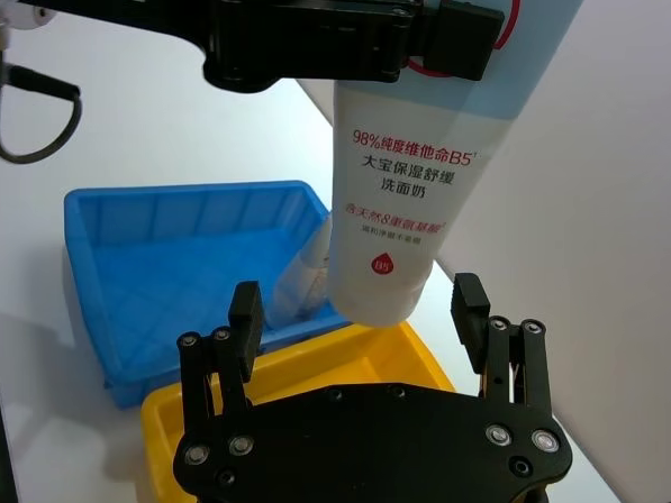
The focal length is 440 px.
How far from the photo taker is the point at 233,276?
0.452m

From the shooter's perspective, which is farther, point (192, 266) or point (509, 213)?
point (509, 213)

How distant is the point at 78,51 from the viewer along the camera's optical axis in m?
0.589

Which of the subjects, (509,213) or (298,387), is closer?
(298,387)

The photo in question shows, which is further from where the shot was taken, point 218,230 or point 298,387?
point 218,230

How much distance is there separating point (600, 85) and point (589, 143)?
0.057 metres

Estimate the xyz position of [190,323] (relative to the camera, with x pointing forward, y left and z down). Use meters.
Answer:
(0.400, 0.131, 0.066)

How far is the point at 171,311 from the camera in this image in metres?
0.402

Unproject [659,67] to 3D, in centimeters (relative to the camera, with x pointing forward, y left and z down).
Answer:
(39.8, -29.8, -16.9)

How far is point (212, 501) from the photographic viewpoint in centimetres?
10.1

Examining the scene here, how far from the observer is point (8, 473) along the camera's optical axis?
290 mm

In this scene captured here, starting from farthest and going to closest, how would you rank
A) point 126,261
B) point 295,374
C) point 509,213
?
point 509,213 > point 126,261 > point 295,374

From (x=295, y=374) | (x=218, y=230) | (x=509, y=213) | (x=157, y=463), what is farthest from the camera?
(x=509, y=213)

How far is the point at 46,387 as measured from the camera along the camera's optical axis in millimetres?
328

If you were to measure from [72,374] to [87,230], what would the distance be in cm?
13.0

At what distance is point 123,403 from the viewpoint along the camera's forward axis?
33.3 cm

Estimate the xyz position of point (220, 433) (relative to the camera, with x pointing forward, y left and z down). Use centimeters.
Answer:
(11.2, 2.9, 4.6)

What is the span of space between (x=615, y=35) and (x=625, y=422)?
400 millimetres

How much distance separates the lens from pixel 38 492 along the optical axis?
0.289 m

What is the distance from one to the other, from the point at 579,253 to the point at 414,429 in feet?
1.491

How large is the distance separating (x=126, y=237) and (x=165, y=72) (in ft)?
1.074

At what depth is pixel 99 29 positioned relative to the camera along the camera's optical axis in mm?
641
